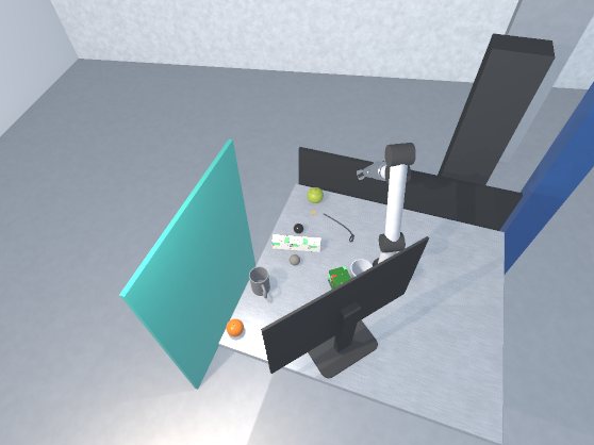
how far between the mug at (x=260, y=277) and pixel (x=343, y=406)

~1.03 m.

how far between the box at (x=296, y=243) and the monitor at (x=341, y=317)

~0.48 m.

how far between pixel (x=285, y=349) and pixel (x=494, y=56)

~1.89 m.

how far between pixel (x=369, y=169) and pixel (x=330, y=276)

~0.43 m.

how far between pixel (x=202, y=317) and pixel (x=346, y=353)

~0.88 m.

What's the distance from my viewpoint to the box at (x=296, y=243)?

~1.47 m.

